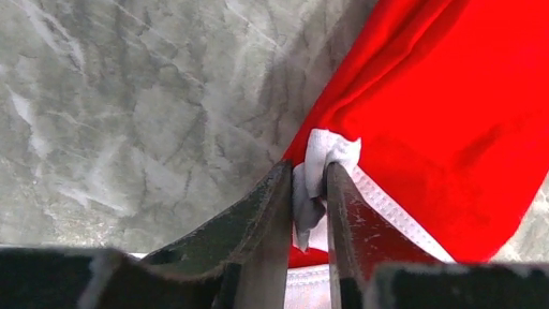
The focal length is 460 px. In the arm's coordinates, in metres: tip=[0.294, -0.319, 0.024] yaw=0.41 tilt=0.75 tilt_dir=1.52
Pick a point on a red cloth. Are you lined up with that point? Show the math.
Red cloth: pixel (489, 46)
Where the gripper would land if it went straight down: (298, 161)
Offset right in the picture ~ 0.059 m
Offset up in the picture ~ 0.040 m
Picture right, in the arm's axes = (cos(yaw), sin(yaw)) = (cos(0.41), sin(0.41)) = (0.917, 0.399)
Picture up, in the arm's axes = (-sin(yaw), cos(yaw)) = (-0.399, 0.917)
Move = offset right * picture right + offset up * picture up = 0.059 * (0.917, 0.399) + 0.040 * (-0.399, 0.917) = (0.038, 0.060) m
Target = tip + move = (0.294, -0.319) + (0.038, 0.060) = (0.332, -0.259) m
Distance to move = sqrt(0.038**2 + 0.060**2) = 0.071 m
Lined up (within 0.02 m)? 0.071 >= 0.02, so no
